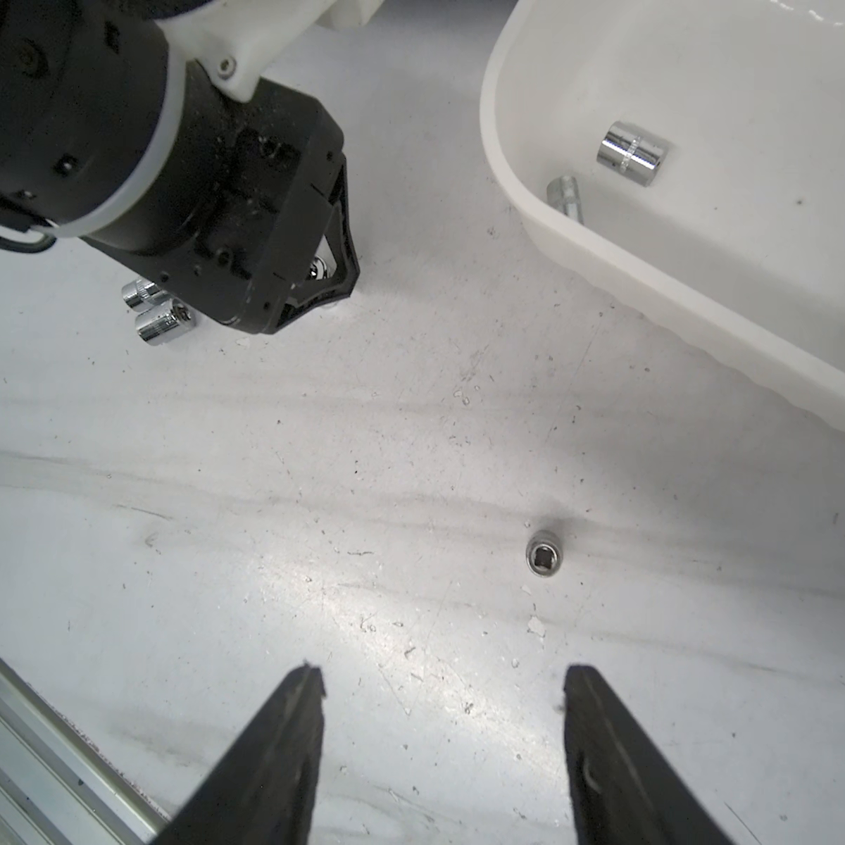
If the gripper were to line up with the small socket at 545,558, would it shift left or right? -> right
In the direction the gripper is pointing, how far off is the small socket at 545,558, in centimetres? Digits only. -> 9.1
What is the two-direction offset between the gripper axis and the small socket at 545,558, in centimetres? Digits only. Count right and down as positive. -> 4.1, 4.7
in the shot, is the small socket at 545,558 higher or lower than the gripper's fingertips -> higher
